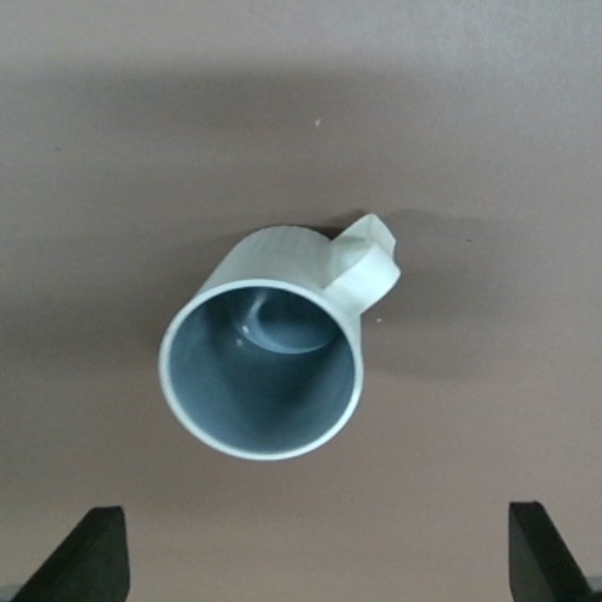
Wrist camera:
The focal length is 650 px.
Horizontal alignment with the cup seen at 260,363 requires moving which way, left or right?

Left

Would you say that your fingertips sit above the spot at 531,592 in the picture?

Yes

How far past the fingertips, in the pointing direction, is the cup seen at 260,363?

7in

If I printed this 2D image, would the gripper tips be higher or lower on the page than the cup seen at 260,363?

Lower

